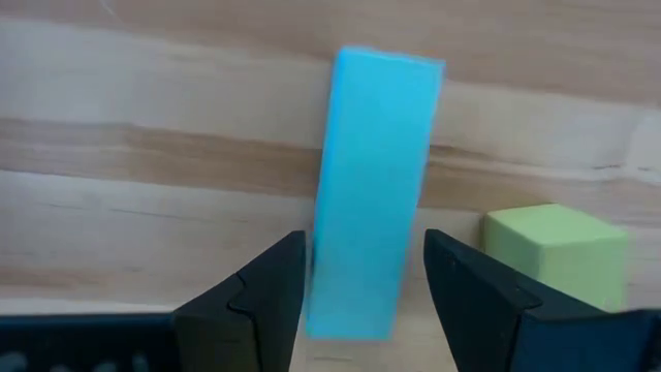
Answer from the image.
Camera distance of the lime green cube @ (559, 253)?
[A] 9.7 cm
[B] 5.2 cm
A
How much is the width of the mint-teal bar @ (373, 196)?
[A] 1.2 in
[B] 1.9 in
A
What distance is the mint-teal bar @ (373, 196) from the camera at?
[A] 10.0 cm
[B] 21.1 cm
A
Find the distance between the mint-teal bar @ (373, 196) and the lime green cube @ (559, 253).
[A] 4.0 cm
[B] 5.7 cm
B
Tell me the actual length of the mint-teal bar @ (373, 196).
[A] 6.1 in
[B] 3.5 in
B
